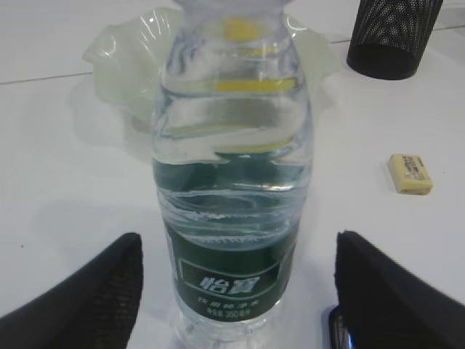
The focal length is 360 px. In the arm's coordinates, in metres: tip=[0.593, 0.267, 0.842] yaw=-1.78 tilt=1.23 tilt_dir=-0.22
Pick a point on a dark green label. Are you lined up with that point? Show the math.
Dark green label: at (229, 286)
Going straight down, the gripper lands at: (236, 289)
Error right in the image ≈ -0.002 m
Error up in the image ≈ 0.005 m
Image right, in the arm's axes = (cos(yaw), sin(yaw)) = (cos(-1.78), sin(-1.78)) = (-0.208, -0.978)
Image up, in the arm's axes = (-sin(yaw), cos(yaw)) = (0.978, -0.208)
Move = error right · image right + error up · image up = -0.002 · (-0.208, -0.978) + 0.005 · (0.978, -0.208) = (0.005, 0.001) m
Target = tip + move = (0.593, 0.267) + (0.005, 0.001) = (0.598, 0.268) m
Distance to move = √(0.005² + 0.001²) = 0.005 m
Lined up (within 0.02 m)? 0.005 < 0.02, so yes
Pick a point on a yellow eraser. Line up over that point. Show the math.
Yellow eraser: at (409, 172)
Going straight down, the gripper lands at: (236, 289)
Error right in the image ≈ 0.130 m
Error up in the image ≈ 0.127 m
Image right, in the arm's axes = (cos(yaw), sin(yaw)) = (cos(-1.78), sin(-1.78)) = (-0.208, -0.978)
Image up, in the arm's axes = (-sin(yaw), cos(yaw)) = (0.978, -0.208)
Move = error right · image right + error up · image up = 0.130 · (-0.208, -0.978) + 0.127 · (0.978, -0.208) = (0.097, -0.154) m
Target = tip + move = (0.593, 0.267) + (0.097, -0.154) = (0.690, 0.113) m
Distance to move = √(0.097² + (-0.154)²) = 0.182 m
Lined up already (within 0.02 m)? 0.182 ≥ 0.02, so no
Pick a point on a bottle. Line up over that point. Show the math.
Bottle: at (231, 125)
Going straight down, the gripper lands at: (236, 289)
Error right in the image ≈ -0.002 m
Error up in the image ≈ 0.169 m
Image right, in the arm's axes = (cos(yaw), sin(yaw)) = (cos(-1.78), sin(-1.78)) = (-0.208, -0.978)
Image up, in the arm's axes = (-sin(yaw), cos(yaw)) = (0.978, -0.208)
Move = error right · image right + error up · image up = -0.002 · (-0.208, -0.978) + 0.169 · (0.978, -0.208) = (0.166, -0.033) m
Target = tip + move = (0.593, 0.267) + (0.166, -0.033) = (0.759, 0.234) m
Distance to move = √(0.166² + (-0.033)²) = 0.169 m
Lined up already (within 0.02 m)? 0.169 ≥ 0.02, so no
